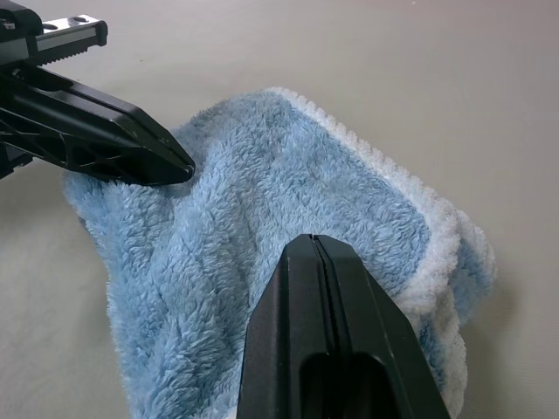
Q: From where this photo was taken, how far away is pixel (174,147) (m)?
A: 0.131
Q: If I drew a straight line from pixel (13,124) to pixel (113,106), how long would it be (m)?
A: 0.036
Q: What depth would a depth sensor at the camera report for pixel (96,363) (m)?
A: 0.129
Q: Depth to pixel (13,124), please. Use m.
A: 0.125
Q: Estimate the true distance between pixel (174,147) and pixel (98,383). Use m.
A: 0.091
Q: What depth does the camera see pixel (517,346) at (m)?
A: 0.124
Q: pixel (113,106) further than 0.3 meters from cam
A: no
